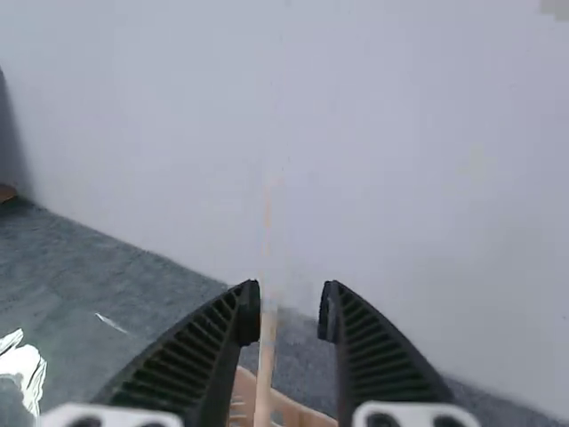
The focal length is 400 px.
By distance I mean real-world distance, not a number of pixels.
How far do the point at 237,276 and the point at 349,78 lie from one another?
0.856 ft

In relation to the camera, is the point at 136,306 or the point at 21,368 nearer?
the point at 21,368

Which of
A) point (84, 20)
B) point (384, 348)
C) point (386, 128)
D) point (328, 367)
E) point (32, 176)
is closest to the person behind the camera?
point (384, 348)

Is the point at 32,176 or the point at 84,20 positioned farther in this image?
the point at 32,176

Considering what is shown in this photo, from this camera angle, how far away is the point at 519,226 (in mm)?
306

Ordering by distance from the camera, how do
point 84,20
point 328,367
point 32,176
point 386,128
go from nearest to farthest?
point 386,128, point 84,20, point 328,367, point 32,176

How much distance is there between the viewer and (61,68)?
1.265ft

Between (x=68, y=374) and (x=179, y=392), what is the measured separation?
34.7 cm

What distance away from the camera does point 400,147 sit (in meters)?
0.306

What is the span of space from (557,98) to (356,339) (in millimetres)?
243

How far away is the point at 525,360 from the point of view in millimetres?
373

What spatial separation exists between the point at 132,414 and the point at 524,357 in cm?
40.4

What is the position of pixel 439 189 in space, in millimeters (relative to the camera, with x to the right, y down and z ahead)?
(124, -15, 313)

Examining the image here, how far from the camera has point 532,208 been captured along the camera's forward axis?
0.970 feet

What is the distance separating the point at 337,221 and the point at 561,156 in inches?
6.78

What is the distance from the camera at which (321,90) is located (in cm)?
30.4

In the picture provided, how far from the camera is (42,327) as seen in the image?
1.297 feet

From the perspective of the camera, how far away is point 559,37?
23.6cm

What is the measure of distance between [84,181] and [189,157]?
0.523 ft

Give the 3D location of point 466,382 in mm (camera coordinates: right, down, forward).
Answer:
(187, 174, 406)

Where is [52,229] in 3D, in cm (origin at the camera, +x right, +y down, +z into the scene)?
(-27.8, 2.5, 49.8)

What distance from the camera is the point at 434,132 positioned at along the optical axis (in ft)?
0.954

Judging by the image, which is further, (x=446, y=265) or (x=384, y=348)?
(x=446, y=265)
